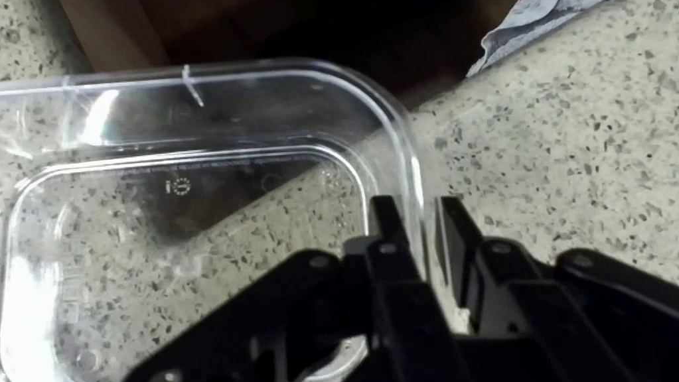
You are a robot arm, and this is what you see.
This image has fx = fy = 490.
In terms of distance from the camera, does the point at (x=663, y=69) exceed the point at (x=475, y=4)? Answer: no
In terms of distance from the camera, does the point at (x=630, y=97) exceed the grey cloth located at (x=557, y=4)? Answer: no
In terms of distance from the camera, does the point at (x=30, y=6) exceed the point at (x=336, y=262)? Answer: yes
Does the point at (x=232, y=168) fall at a range of less than 50 cm from the camera? Answer: yes
dist the point at (x=630, y=97) to the grey cloth located at (x=557, y=4)? Answer: approximately 14.2 cm
The point at (x=232, y=168) to the point at (x=30, y=6), how far? Answer: approximately 13.4 cm
